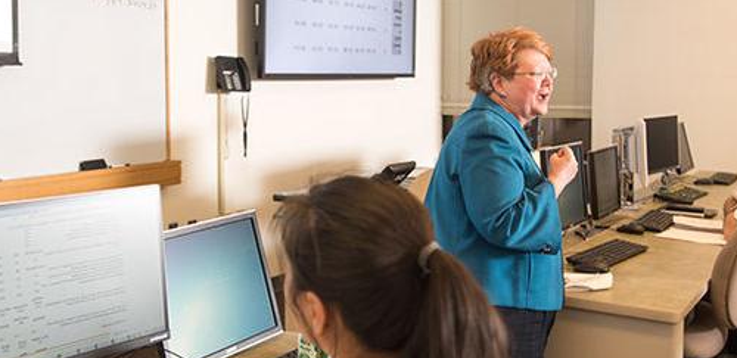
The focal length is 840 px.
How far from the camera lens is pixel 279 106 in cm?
335

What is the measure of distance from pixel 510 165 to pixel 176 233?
92 cm

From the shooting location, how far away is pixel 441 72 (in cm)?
523

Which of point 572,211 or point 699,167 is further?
point 699,167

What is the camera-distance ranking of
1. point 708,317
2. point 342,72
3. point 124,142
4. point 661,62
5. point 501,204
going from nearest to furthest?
1. point 501,204
2. point 124,142
3. point 708,317
4. point 342,72
5. point 661,62

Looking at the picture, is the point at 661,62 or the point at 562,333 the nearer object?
the point at 562,333

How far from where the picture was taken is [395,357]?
3.29ft

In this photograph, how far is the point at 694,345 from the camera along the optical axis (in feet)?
9.68

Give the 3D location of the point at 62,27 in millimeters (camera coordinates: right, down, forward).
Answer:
(-867, -431, 2358)

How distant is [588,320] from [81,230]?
5.43 ft

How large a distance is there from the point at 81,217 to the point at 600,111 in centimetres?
455

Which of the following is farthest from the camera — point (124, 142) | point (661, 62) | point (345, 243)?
point (661, 62)

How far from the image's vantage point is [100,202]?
1435mm

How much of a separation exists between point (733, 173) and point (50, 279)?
473cm

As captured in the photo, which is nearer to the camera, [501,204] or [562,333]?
[501,204]

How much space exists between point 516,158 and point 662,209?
2091 millimetres

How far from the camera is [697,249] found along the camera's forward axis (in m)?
3.22

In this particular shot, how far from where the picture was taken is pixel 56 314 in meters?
1.38

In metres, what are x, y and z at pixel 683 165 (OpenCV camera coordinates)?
(1.80, -0.07, 4.95)

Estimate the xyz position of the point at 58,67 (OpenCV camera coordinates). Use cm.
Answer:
(-88, -32, 235)

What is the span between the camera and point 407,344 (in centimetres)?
98

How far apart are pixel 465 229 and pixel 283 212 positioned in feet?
4.23

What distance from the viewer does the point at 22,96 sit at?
2253 mm
